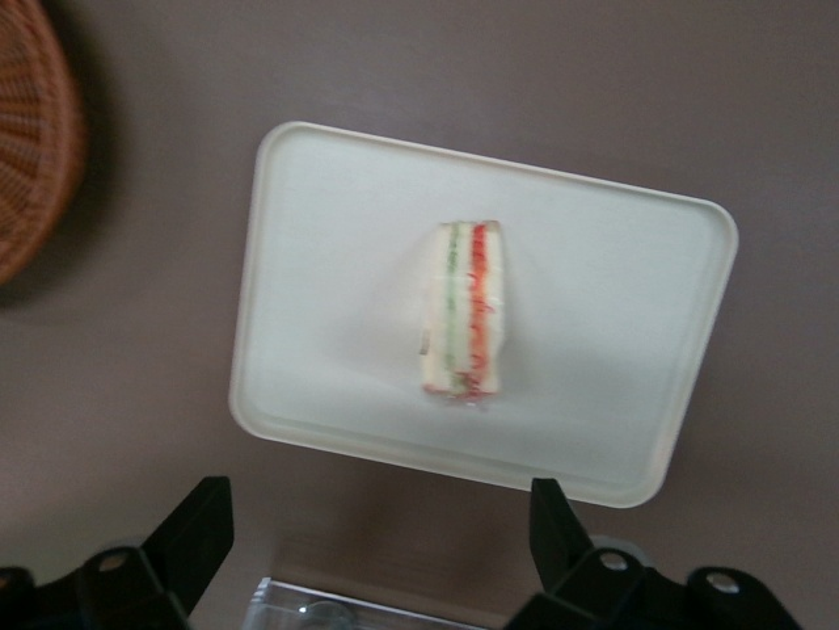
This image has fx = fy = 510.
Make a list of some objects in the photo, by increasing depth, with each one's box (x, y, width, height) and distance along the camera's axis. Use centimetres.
1. wrapped sandwich: [421, 220, 84, 180], 38.2 cm
2. brown wicker basket: [0, 0, 85, 284], 39.5 cm
3. white plastic tray: [231, 123, 506, 384], 41.1 cm

